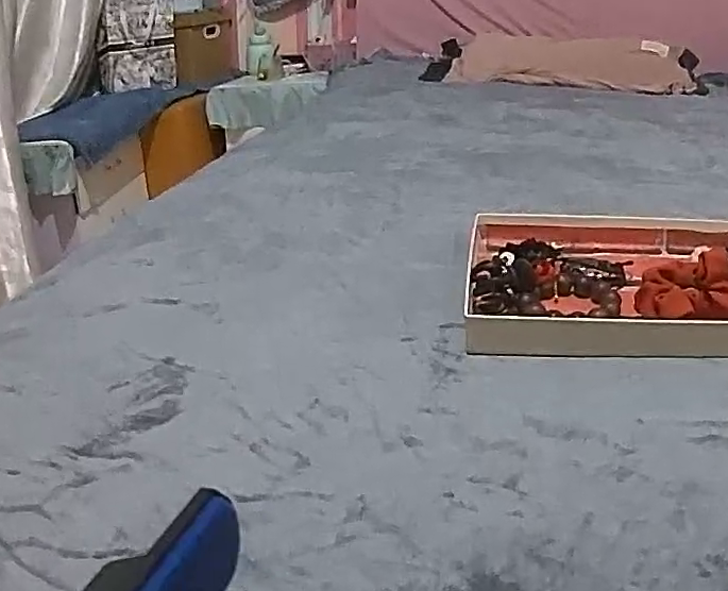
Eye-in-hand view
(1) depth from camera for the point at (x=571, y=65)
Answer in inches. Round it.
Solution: Around 66 inches
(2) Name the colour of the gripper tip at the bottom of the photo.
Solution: Blue and black.
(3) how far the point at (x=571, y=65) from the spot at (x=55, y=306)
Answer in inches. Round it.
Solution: Around 60 inches
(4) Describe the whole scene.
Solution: A bed with a soft, slightly rumpled cover fills most of the view, and an open box of beaded items and a fabric hair accessory sits on it. A long cushion-like item lies at the far end in front of a pink backdrop. To the left are a pale curtain, cloth-covered furniture and some storage boxes.
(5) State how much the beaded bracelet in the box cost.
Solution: Can't tell its price from a photo.
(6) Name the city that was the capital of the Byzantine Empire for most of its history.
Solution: Constantinople was the capital of the Byzantine Empire for most of its history.
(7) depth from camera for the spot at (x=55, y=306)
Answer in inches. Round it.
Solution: Around 25 inches
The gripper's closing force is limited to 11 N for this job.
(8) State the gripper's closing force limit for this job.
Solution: The closing force limit is 11 N.
